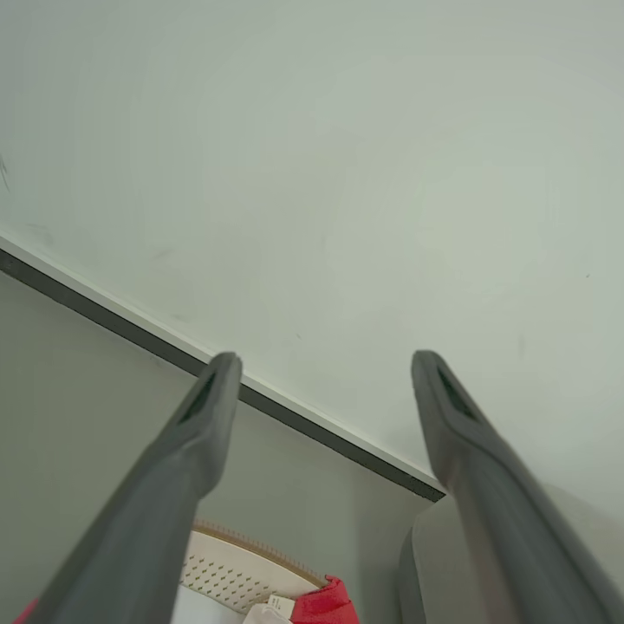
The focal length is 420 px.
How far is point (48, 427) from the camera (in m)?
0.58
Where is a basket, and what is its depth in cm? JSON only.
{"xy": [229, 568], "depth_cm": 48.7}
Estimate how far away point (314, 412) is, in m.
0.87
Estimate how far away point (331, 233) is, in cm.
68.1
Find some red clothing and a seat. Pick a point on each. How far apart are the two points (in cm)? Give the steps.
Red clothing: pixel (324, 601), depth ≈ 48.8 cm
Seat: pixel (429, 555), depth ≈ 66.6 cm
Offset in the image plane ≈ 17.5 cm
Depth offset = 66.6 - 48.8 = 17.8 cm
Total distance = √(offset in the image plane² + depth offset²) = √(17.5² + 17.8²) = 25.0 cm
